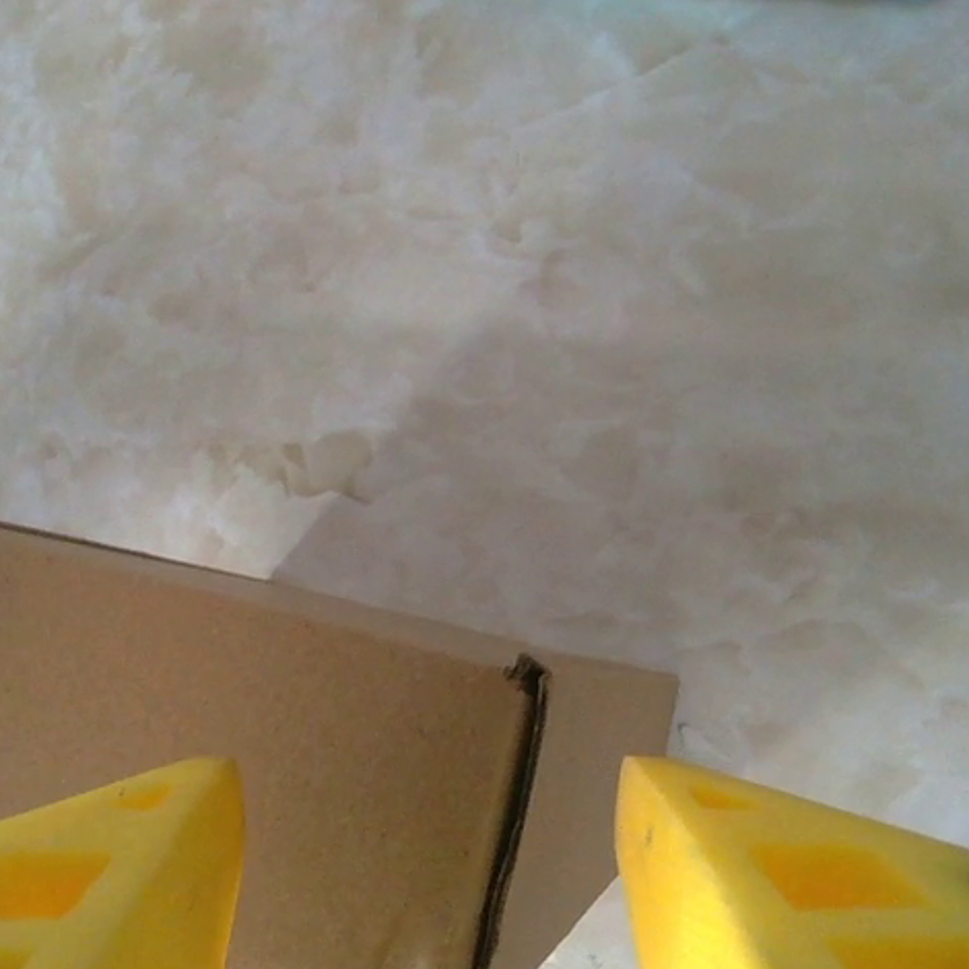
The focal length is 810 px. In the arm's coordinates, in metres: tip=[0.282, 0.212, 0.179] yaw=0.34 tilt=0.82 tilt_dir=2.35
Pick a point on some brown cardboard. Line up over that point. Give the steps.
Brown cardboard: at (380, 852)
Going straight down, the gripper lands at: (474, 787)
Offset right in the image ≈ -0.013 m
Offset up in the image ≈ -0.008 m
Image right, in the arm's axes = (cos(yaw), sin(yaw)) = (cos(0.34), sin(0.34)) = (0.943, 0.333)
Image up, in the arm's axes = (-sin(yaw), cos(yaw)) = (-0.333, 0.943)
Move = offset right × image right + offset up × image up = -0.013 × (0.943, 0.333) + (-0.008) × (-0.333, 0.943) = (-0.010, -0.012) m
Goal = tip + move = (0.282, 0.212) + (-0.010, -0.012) = (0.272, 0.200) m
Length of the move = √((-0.010)² + (-0.012)²) = 0.016 m
Lined up before moving (within 0.02 m)? 0.016 < 0.02, so yes
